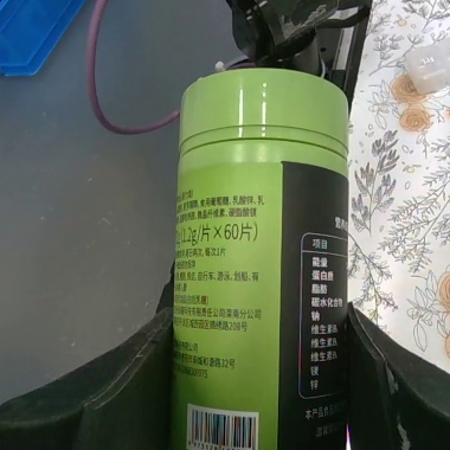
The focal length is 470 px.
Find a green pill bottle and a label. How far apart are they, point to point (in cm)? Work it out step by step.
Green pill bottle: pixel (259, 404), depth: about 10.8 cm
Label: pixel (262, 229), depth: about 11.2 cm
Gap across the image: about 4.1 cm
Depth gap = 11.2 - 10.8 = 0.4 cm
Distance = sqrt(gap across the image^2 + depth gap^2) = sqrt(4.1^2 + 0.4^2) = 4.1 cm
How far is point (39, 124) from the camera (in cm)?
56.9
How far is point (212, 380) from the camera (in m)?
0.110
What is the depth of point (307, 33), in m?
0.415
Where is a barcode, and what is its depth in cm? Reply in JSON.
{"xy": [220, 434], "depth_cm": 10.9}
